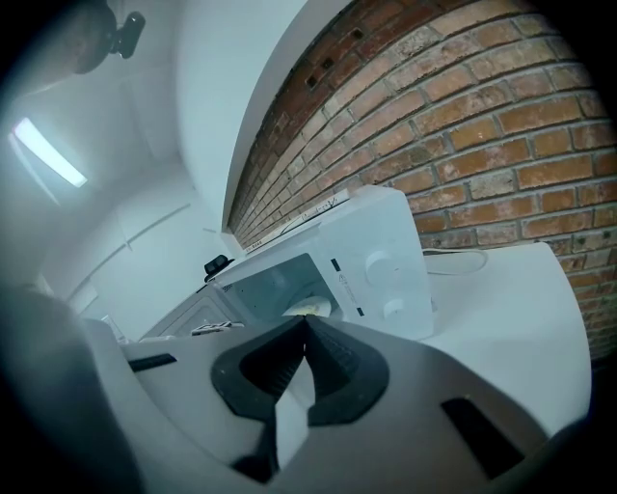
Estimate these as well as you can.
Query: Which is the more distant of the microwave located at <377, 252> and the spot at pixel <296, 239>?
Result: spot at pixel <296, 239>
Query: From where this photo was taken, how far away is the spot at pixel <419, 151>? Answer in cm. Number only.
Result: 26.1
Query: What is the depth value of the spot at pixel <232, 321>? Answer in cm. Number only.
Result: 34.5
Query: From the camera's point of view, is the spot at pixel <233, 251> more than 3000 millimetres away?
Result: no
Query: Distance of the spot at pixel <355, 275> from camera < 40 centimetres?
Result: yes
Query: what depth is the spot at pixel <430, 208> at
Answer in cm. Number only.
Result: 31.2
